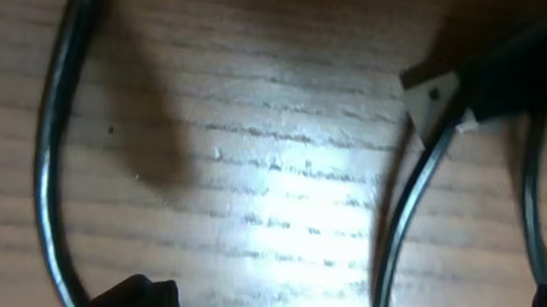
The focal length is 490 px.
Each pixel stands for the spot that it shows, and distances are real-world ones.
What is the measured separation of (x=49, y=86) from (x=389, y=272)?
0.283 feet

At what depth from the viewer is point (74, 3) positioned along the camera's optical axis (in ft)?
0.317

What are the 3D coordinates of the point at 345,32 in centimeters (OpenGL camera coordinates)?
(1.4, 2.4, -9.7)

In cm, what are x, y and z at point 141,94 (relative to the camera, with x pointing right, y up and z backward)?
(-2.6, 1.2, -10.5)

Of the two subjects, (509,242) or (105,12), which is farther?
(509,242)

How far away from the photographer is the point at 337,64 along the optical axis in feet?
0.328

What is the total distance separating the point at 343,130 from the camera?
10.7 cm

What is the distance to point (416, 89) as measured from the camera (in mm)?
101

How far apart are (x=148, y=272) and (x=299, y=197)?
0.138ft

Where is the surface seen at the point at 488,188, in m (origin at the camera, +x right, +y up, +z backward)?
(0.052, -0.008, -0.112)

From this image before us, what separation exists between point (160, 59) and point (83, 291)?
0.209 feet

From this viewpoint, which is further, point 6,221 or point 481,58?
point 6,221

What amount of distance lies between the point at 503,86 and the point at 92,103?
0.084 m

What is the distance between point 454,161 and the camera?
0.358 ft

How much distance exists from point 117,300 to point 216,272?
0.130ft

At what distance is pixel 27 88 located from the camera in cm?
10.6

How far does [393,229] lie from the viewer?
0.380 ft

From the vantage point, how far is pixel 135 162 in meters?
0.113

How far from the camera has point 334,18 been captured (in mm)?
96
